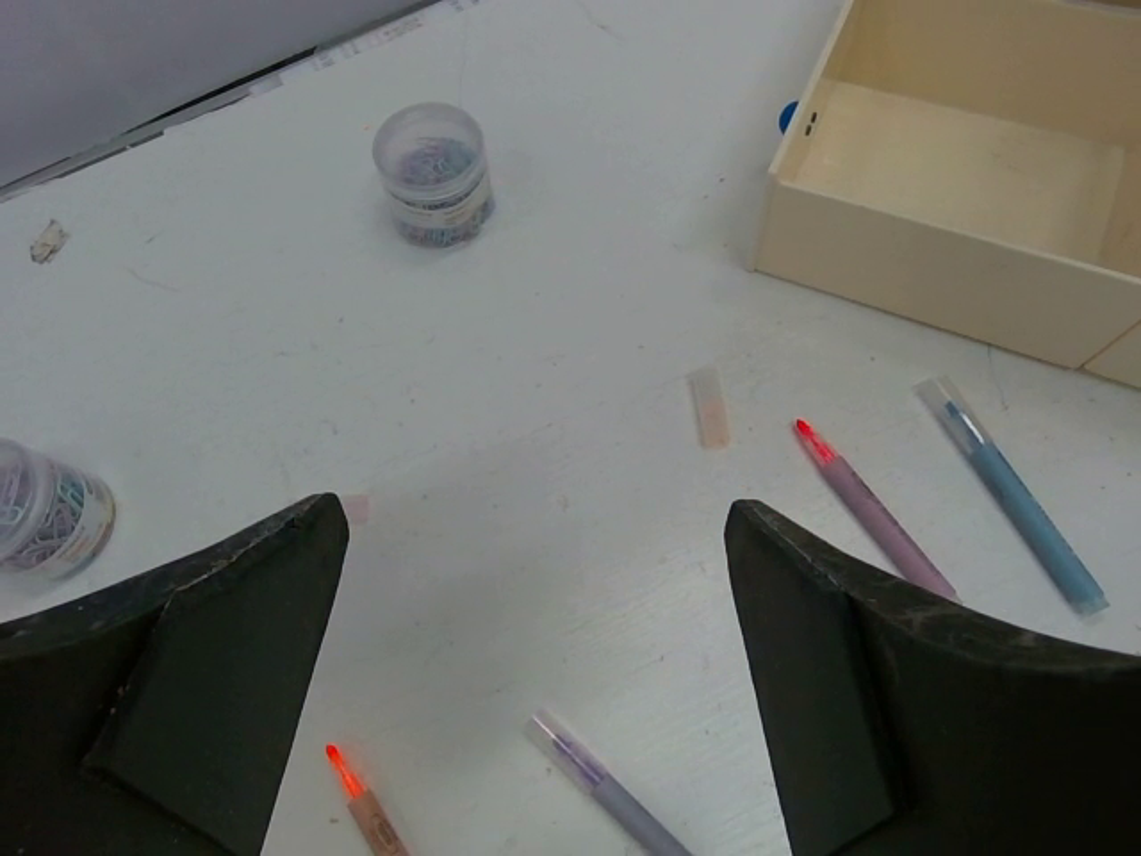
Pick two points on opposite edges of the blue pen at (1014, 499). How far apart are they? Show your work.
Real span: about 12.1 cm
Opposite edges: (930, 381), (1095, 611)
Span in pixels = sqrt((1095 - 930)^2 + (611 - 381)^2) = 283 px
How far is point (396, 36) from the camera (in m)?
0.485
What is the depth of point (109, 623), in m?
0.079
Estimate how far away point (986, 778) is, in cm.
6.1
